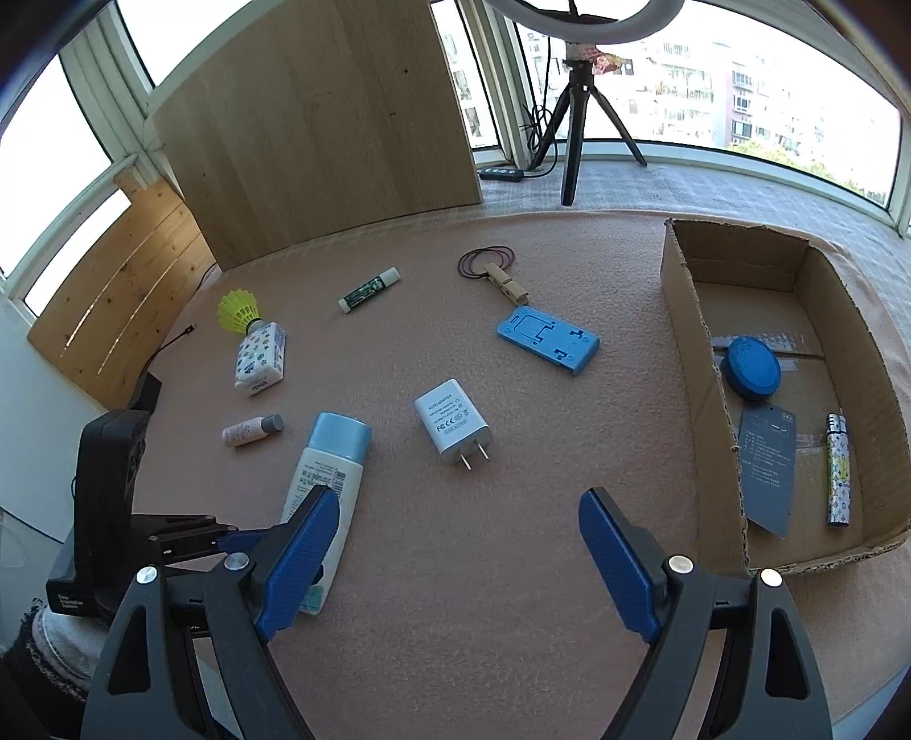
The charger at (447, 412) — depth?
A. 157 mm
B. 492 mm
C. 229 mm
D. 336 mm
C.

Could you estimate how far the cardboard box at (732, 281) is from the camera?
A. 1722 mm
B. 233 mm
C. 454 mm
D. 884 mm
B.

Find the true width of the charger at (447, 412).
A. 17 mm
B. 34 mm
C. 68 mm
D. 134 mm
B.

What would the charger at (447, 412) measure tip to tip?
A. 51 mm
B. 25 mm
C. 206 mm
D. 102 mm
A.

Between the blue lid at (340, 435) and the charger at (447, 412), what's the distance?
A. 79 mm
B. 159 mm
A.

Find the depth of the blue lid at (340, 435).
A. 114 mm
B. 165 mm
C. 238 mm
C.

